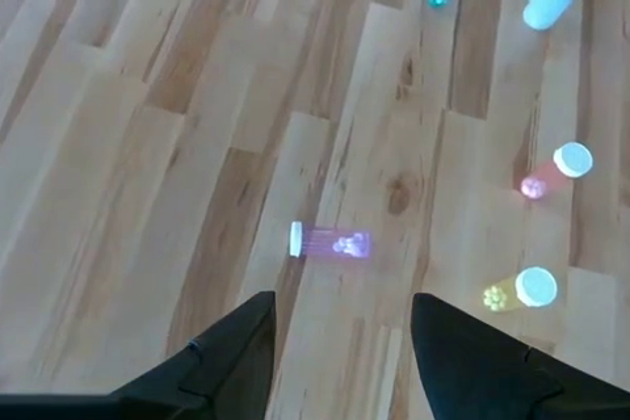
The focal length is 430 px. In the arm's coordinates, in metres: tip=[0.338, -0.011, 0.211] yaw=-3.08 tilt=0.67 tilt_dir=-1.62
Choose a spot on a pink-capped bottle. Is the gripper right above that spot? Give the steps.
Pink-capped bottle: pixel (570, 164)
Going straight down, the gripper lands at: (301, 356)
Gap right in the image ≈ 0.201 m
Gap up in the image ≈ 0.138 m
Image right, in the arm's axes = (cos(yaw), sin(yaw)) = (cos(-3.08), sin(-3.08)) = (-0.998, -0.062)
Image up, in the arm's axes = (-sin(yaw), cos(yaw)) = (0.062, -0.998)
Move = gap right × image right + gap up × image up = 0.201 × (-0.998, -0.062) + 0.138 × (0.062, -0.998) = (-0.192, -0.150) m
Target = tip + move = (0.338, -0.011) + (-0.192, -0.150) = (0.146, -0.161) m
Distance to move = √((-0.192)² + (-0.150)²) = 0.244 m
Lined up (within 0.02 m)? 0.244 ≥ 0.02, so no
